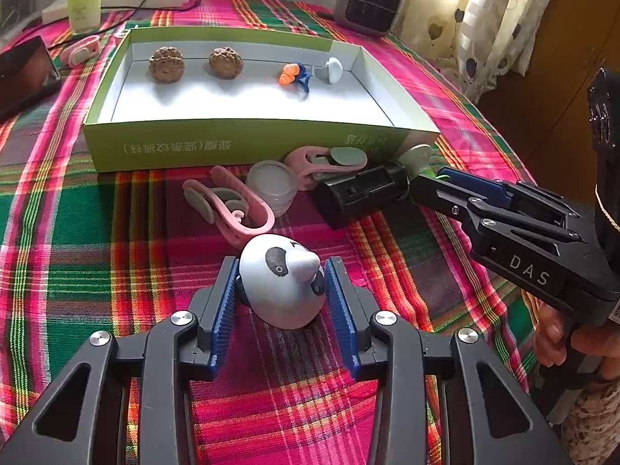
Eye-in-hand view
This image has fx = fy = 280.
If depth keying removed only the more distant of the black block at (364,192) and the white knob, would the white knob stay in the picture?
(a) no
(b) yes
a
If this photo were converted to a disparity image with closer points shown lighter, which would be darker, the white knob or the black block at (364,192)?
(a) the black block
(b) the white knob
b
